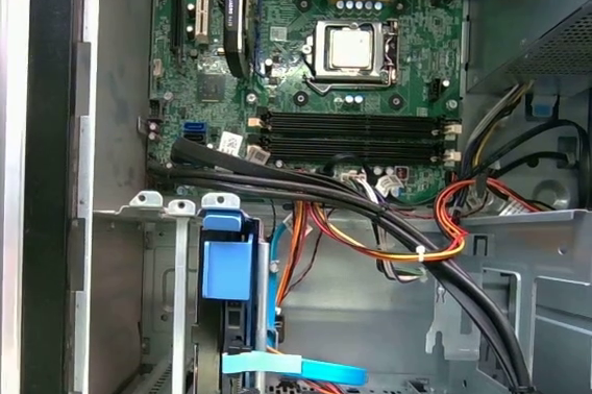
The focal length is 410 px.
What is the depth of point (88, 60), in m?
0.18
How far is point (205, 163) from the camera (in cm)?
26.2
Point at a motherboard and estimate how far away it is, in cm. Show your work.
Pixel: (290, 77)
Edge pixels: (150, 88), (458, 96)
Size in the image = √((458 - 150)² + (96 - 88)²) = 308 px
True size ≈ 24.5 cm
Distance from the camera = focal length · true size / size in the image = 410 · 24.5 / 308 = 32.6 cm
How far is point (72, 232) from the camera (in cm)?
17.6
